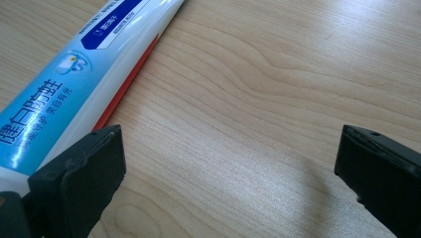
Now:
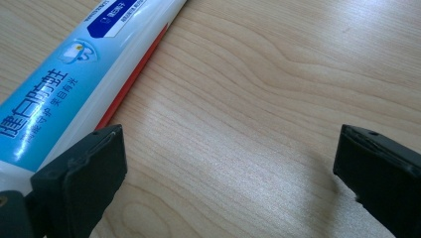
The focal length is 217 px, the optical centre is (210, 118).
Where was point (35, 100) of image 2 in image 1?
[31, 109]
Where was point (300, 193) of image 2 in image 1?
[284, 192]
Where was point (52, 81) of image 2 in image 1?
[47, 91]
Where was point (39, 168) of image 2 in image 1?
[36, 170]
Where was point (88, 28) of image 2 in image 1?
[82, 40]
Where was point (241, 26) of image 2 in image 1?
[229, 35]
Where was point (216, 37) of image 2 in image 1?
[205, 45]
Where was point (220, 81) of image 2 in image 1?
[209, 88]
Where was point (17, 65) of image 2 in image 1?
[14, 76]
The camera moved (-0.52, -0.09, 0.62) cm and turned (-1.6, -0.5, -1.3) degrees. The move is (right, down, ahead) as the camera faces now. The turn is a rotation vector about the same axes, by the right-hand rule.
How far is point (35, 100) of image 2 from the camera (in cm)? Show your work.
In image 1: (31, 109)
Lens distortion: small
With the camera's turn undone = (31, 109) rotated by (1.6, 0.5, 1.3) degrees = (34, 99)
Disparity in x = 34 - 35 = -1 px, too small to triangulate
Depth ≈ 8.4 cm
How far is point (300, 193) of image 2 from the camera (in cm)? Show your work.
In image 1: (284, 192)
Lens distortion: small
With the camera's turn undone = (284, 192) rotated by (1.6, 0.5, 1.3) degrees = (284, 187)
Disparity in x = 284 - 300 = -16 px
Pixels from centre = 284 - 210 = 74 px
Depth = (focal length × move right - pixels from centre × move ahead) / disparity = (217 × (-0.52) - 74 × 0.62) / (-16) = (-112.84 - 45.88) / (-16) = -158.72 / (-16) = 9.9 cm
